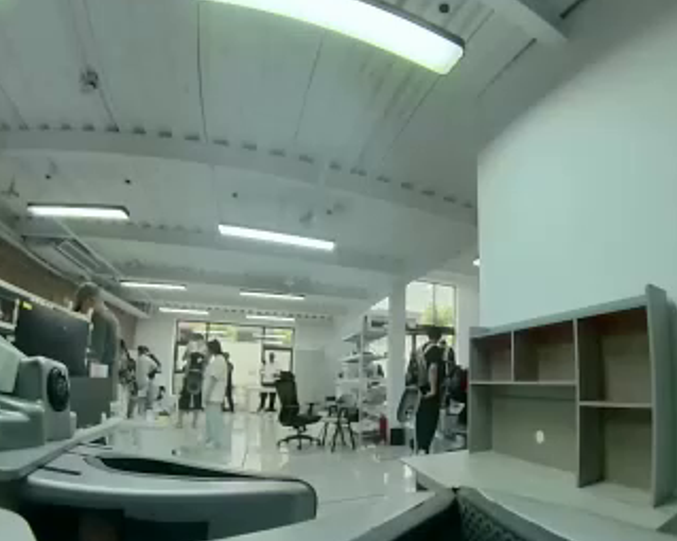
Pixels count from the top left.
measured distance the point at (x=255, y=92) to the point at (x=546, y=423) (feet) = 8.5
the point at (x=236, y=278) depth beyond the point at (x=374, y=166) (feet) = 7.9
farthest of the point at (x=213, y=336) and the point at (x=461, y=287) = point at (x=213, y=336)
